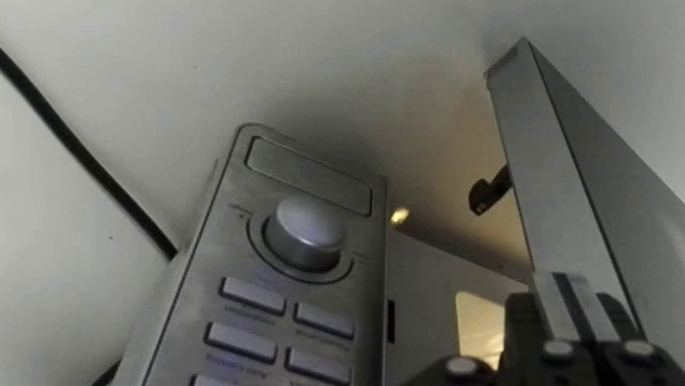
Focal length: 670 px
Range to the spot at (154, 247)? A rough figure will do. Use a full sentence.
The z-distance from the camera to the spot at (154, 247) is 391 millimeters.
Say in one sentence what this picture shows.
It shows a close, tilted view of what looks like a microwave with its door open, with a silver control panel and a lit interior.
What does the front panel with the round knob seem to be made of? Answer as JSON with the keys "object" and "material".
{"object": "front panel with the round knob", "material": "brushed metal or metal-look plastic"}
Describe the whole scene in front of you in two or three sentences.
A silver appliance that looks like a microwave stands open, with a round knob and rows of buttons on its panel and a warm light glowing inside. Its open door, with a dark latch hook, is on the right, and part of your dark gripper shows at the lower right. Plain pale surfaces surround it, and a black cord-like line runs across the left side.
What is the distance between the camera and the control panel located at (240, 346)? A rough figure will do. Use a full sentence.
Judging by eye, the control panel located at (240, 346) is 218 millimeters from the camera.
